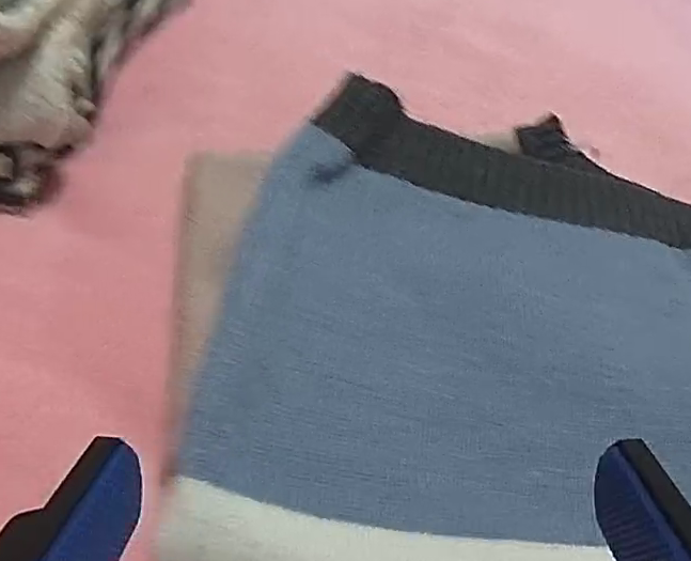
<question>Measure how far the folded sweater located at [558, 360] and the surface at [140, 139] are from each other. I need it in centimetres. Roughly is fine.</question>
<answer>25</answer>
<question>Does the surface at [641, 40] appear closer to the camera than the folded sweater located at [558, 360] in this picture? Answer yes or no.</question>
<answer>no</answer>
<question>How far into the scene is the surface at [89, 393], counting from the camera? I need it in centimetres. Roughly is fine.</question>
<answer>25</answer>
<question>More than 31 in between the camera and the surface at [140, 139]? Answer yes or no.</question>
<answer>no</answer>
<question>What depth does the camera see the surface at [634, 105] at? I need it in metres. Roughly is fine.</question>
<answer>0.42</answer>
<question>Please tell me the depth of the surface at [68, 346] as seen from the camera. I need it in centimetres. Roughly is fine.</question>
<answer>27</answer>
